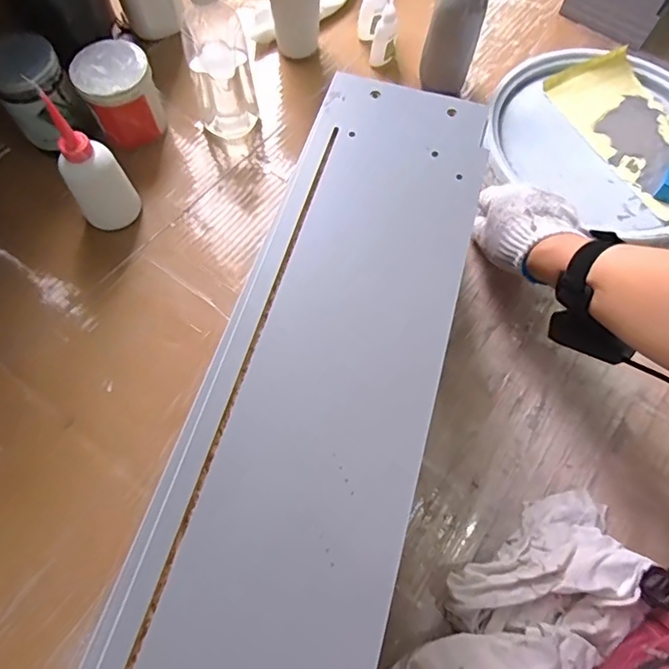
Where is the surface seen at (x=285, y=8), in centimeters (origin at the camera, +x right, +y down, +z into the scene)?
(-6.1, -40.8, 62.3)

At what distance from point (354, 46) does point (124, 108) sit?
336 mm

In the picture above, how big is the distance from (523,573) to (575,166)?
465 millimetres

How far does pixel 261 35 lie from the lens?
696mm

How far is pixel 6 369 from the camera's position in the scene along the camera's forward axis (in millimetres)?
514

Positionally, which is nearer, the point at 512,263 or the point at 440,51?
the point at 512,263

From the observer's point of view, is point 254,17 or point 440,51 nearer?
point 440,51

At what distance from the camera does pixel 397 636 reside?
1.403 feet

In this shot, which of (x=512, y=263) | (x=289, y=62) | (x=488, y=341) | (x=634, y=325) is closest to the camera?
(x=634, y=325)

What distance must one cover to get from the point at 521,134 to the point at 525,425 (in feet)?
1.181

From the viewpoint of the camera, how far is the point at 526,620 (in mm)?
407

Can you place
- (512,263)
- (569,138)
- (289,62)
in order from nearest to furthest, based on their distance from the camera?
(512,263) < (569,138) < (289,62)

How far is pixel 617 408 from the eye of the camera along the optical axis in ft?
1.681

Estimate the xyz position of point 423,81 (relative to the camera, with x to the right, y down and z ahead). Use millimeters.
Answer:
(121, -345, 680)

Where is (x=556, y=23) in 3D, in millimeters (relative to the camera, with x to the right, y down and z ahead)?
(335, -471, 756)

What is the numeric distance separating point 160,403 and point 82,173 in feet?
0.818

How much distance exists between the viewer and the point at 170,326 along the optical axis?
538 millimetres

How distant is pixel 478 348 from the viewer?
530mm

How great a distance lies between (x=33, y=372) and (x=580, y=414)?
55.8cm

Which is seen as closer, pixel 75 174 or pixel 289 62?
pixel 75 174

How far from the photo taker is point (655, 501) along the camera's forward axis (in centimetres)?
48.5

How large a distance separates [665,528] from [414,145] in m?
0.419

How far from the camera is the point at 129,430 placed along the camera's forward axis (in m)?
0.495
